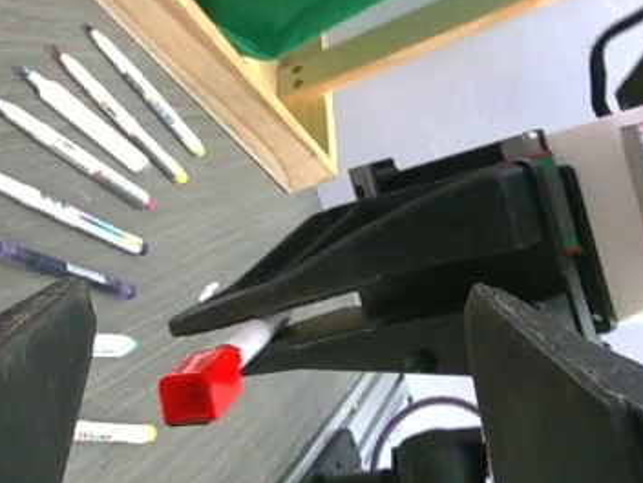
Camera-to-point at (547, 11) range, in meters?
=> 0.729 meters, roughly.
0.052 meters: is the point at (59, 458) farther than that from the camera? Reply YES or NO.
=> YES
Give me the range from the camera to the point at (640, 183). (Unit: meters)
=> Estimated at 0.164 meters.
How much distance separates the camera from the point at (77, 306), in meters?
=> It's roughly 0.136 meters from the lens.
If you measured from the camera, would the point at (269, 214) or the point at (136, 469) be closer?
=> The point at (136, 469) is closest.
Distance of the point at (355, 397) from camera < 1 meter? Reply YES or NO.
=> YES
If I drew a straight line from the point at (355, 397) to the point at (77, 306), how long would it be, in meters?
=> roughly 0.602 meters
